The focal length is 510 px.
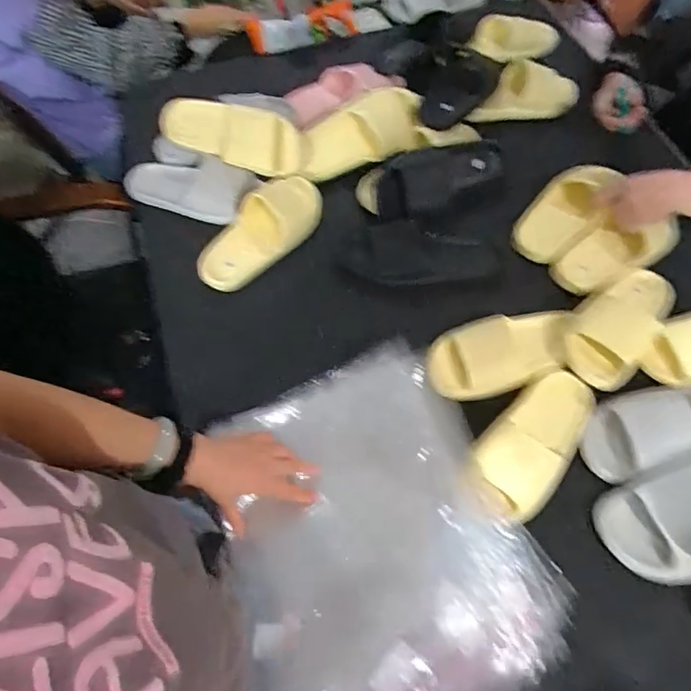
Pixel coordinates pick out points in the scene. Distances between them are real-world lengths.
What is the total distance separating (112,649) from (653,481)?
62.6cm

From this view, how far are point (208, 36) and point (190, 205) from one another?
61.9 cm

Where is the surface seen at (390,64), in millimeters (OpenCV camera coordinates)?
(93, -575, 1033)

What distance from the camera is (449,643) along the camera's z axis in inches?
22.16

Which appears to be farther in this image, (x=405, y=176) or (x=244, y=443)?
(x=405, y=176)

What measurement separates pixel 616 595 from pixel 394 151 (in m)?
0.759

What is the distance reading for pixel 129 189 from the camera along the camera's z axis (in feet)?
2.937

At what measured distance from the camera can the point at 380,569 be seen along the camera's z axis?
616mm

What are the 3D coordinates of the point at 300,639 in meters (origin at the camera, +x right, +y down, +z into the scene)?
(-0.050, 0.328, 0.572)

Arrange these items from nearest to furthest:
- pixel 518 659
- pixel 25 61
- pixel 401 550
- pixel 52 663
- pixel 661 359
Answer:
pixel 52 663, pixel 518 659, pixel 401 550, pixel 661 359, pixel 25 61

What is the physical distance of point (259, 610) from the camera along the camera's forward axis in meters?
0.587

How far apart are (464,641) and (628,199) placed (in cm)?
66.3

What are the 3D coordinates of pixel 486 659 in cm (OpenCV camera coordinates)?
(15.3, 34.0, 55.1)

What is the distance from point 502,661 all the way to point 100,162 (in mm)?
1414

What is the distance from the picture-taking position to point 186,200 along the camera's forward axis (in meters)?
0.896

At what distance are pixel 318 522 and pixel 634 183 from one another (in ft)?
2.238

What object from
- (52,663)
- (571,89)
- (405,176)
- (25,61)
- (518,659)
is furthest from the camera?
(25,61)

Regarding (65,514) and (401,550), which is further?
(401,550)

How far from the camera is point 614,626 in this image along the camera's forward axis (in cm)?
59.6

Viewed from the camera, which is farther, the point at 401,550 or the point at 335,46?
the point at 335,46

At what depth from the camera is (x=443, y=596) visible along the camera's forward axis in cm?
58.7

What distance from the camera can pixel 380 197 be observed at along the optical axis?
88.5cm

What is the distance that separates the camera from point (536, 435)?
661 mm
